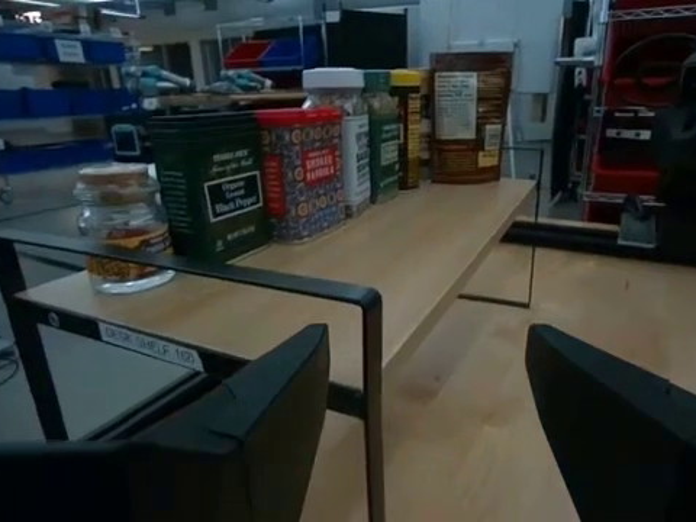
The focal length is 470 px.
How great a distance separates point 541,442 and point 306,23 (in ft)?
18.298

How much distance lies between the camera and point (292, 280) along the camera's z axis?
15.7 cm

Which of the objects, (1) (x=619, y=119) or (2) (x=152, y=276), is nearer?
(2) (x=152, y=276)

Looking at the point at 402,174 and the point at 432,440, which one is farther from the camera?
the point at 402,174

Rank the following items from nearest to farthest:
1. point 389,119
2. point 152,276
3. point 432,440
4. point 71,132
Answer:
point 152,276 < point 432,440 < point 389,119 < point 71,132

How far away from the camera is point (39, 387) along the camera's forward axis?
0.265 m

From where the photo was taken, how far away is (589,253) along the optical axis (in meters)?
0.680

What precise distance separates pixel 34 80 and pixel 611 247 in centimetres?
606.9

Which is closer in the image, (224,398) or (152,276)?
(224,398)

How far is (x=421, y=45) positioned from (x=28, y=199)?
4340mm

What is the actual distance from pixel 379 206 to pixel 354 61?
16.035 ft

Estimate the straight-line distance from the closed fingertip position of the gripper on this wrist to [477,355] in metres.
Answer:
0.352

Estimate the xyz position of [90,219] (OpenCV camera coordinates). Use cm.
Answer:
(-12.0, -1.9, 23.0)

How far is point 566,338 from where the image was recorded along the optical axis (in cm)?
9.2

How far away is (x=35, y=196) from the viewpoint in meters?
4.862

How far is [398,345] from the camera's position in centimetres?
18.2

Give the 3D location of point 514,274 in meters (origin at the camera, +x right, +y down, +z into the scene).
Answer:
(0.225, 0.019, 0.618)

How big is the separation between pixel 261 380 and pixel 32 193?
19.058 ft

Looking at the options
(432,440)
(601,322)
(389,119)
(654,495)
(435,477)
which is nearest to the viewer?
(654,495)

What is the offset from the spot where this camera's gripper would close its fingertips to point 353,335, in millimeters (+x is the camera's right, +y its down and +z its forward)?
(-17, 10, 83)

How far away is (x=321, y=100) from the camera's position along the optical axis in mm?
338

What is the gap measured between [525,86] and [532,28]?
1.839 feet

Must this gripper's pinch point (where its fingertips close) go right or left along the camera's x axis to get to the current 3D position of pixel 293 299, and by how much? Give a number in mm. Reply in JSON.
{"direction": "left", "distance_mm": 45}

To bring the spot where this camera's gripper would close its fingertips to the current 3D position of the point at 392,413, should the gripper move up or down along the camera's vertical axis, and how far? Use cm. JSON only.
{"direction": "down", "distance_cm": 10.0}

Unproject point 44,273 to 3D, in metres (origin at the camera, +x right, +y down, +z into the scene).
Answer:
(-1.844, 0.076, 3.005)

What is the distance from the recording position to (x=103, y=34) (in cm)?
554.2

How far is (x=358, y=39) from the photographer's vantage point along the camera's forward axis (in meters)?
4.817
